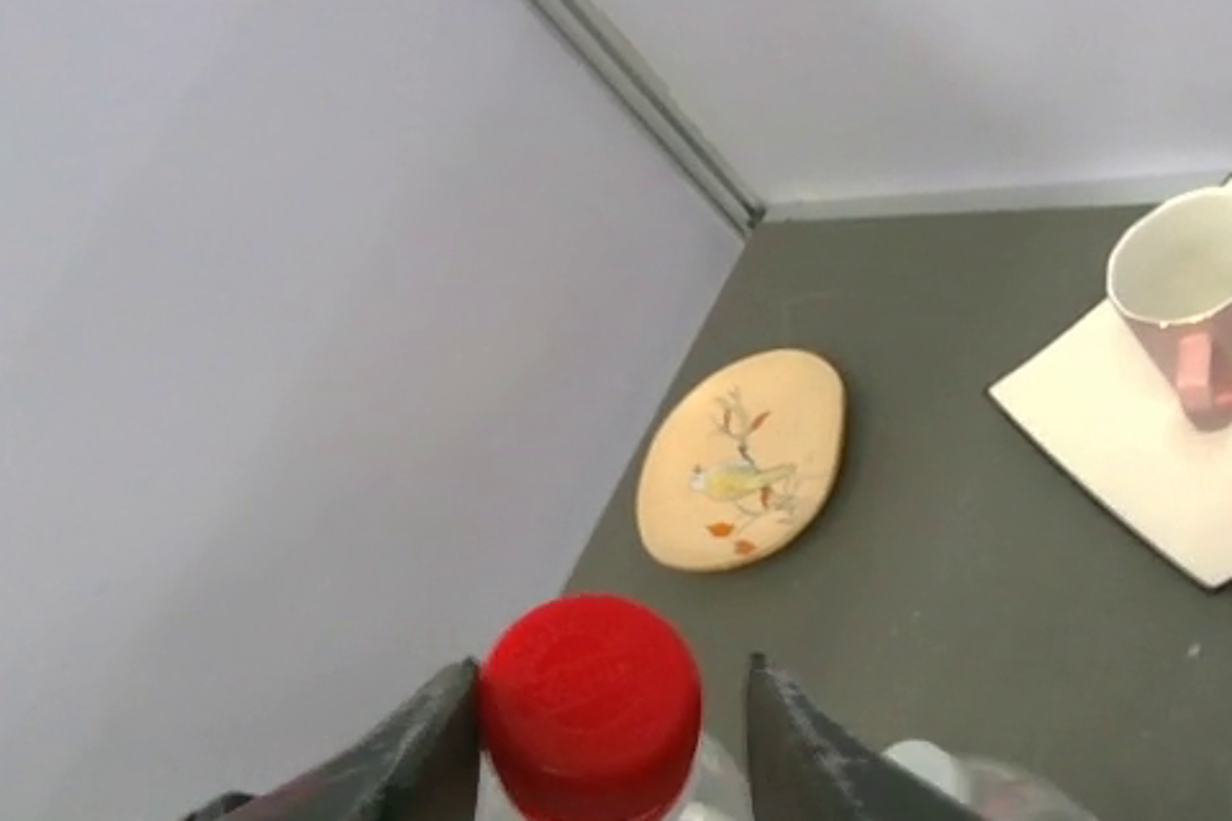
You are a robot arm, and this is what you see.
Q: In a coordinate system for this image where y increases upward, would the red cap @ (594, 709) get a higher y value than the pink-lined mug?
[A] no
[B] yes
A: [A]
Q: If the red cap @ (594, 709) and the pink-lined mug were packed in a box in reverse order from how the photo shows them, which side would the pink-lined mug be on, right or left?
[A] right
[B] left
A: [B]
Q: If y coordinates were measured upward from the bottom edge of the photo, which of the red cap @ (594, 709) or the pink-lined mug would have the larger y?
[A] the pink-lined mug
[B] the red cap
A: [A]
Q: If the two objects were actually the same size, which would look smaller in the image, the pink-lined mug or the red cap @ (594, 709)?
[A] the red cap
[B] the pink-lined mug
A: [B]
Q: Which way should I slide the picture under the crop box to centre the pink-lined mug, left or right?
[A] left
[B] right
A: [A]
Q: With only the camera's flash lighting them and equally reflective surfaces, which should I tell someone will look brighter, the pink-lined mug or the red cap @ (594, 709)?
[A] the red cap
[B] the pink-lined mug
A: [A]
